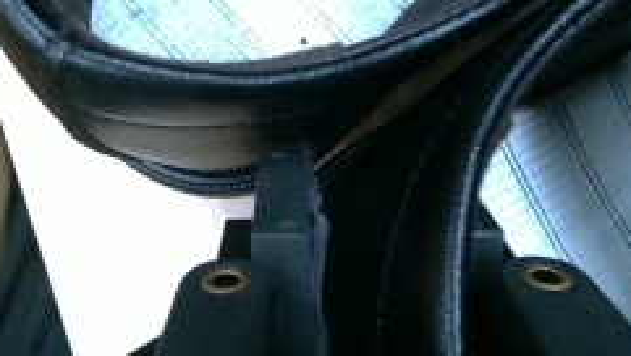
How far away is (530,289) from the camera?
0.231ft

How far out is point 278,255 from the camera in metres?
0.075

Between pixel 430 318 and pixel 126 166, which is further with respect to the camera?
pixel 126 166

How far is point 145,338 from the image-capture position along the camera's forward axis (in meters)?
0.169

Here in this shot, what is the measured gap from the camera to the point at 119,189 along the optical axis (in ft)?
0.545

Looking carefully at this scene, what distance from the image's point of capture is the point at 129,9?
162 millimetres

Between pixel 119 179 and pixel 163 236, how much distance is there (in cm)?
2.1

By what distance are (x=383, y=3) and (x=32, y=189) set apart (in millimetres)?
117

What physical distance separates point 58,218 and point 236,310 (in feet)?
0.393

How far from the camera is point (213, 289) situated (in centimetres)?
7.1

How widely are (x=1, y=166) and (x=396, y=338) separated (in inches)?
7.98

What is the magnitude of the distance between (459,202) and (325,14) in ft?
0.344

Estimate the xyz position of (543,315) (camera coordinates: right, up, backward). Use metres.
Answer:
(0.026, -0.015, -0.066)

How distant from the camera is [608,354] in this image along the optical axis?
0.060 m

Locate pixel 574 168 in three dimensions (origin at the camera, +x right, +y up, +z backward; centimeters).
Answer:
(7.8, 0.3, -17.3)

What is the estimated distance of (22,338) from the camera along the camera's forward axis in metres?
0.234

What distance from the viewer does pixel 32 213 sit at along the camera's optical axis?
166mm

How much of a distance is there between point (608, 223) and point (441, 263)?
0.415 ft

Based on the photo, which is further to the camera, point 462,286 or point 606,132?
point 606,132

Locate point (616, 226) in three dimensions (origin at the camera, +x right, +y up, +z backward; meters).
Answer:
(0.092, -0.015, -0.176)

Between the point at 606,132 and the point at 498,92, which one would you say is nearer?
the point at 498,92
